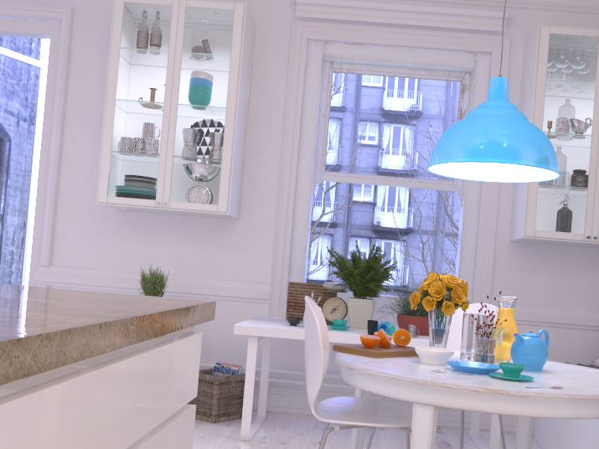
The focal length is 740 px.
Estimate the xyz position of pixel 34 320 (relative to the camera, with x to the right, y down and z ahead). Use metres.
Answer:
(-0.35, 0.13, 0.99)

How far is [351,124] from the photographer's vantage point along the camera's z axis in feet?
16.8

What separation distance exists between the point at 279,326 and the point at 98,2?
2640 millimetres

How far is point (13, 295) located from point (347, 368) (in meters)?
1.32

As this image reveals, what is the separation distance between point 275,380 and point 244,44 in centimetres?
214

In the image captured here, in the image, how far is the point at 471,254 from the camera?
487cm

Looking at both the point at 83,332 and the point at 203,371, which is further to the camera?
the point at 203,371

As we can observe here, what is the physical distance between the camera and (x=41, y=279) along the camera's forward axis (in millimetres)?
5042

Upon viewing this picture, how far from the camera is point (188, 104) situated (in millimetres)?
4651

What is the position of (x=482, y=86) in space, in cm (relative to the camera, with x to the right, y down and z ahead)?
(122, -92, 494)

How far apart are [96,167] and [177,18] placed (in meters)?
1.15

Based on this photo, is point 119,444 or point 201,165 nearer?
point 119,444

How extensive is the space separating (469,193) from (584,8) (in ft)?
4.70

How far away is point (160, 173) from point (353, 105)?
1.40 metres

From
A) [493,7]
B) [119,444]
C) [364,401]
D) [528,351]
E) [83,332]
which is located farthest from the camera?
[493,7]

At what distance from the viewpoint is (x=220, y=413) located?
14.4ft

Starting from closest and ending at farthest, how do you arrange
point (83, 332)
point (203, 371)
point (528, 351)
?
1. point (83, 332)
2. point (528, 351)
3. point (203, 371)

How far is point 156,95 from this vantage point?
4673mm

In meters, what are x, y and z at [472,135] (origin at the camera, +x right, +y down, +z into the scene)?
(0.69, -0.36, 2.94)

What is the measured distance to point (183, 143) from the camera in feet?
15.2

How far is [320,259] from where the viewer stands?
8261 millimetres

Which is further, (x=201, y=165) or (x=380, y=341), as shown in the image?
(x=201, y=165)

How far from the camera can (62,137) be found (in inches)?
201
